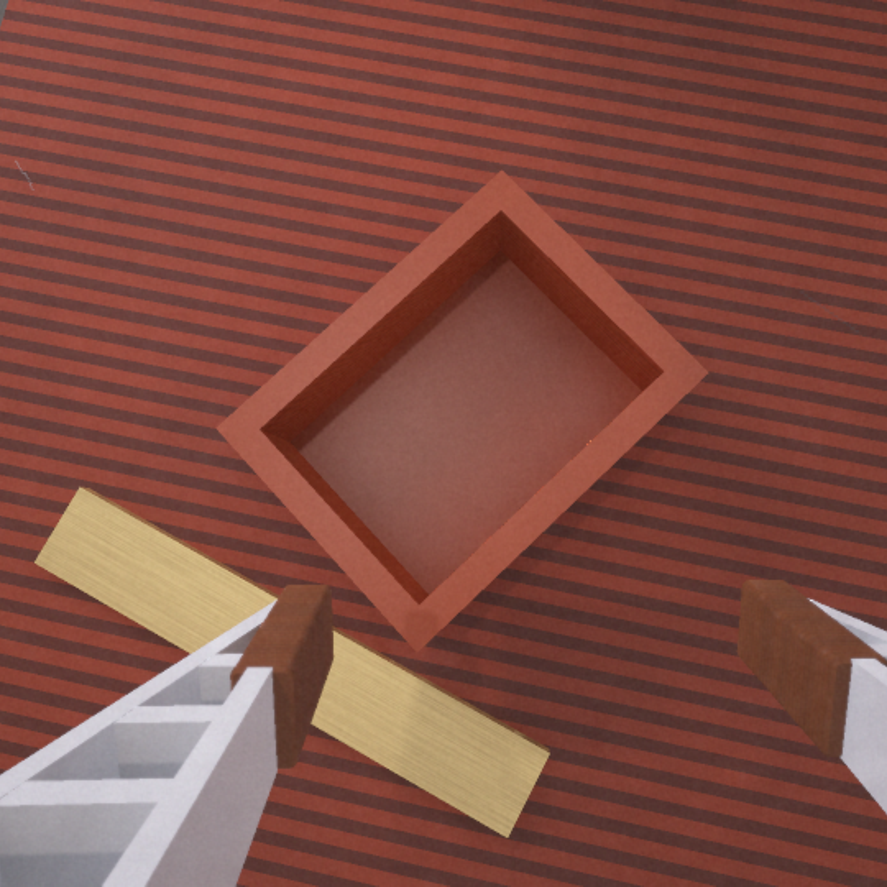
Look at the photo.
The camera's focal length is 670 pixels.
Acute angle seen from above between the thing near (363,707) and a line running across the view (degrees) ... 29°
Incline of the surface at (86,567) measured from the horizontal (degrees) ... 0°
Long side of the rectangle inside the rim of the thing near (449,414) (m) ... 0.095 m
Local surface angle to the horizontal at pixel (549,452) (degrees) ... 0°
